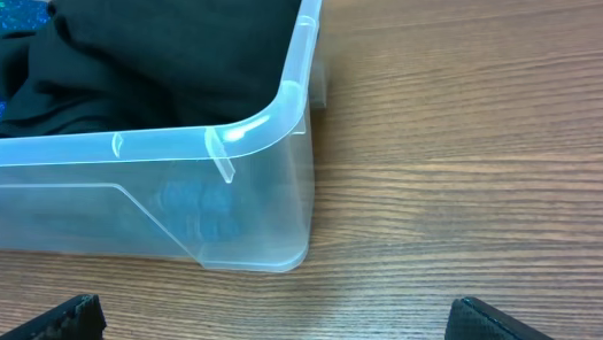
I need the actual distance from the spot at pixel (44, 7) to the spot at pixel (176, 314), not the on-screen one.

278 millimetres.

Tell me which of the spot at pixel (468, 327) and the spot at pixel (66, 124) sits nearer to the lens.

The spot at pixel (468, 327).

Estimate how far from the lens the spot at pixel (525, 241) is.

237 millimetres.

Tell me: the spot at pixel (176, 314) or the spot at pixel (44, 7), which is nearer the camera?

The spot at pixel (176, 314).

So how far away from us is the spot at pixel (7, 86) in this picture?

236 millimetres.

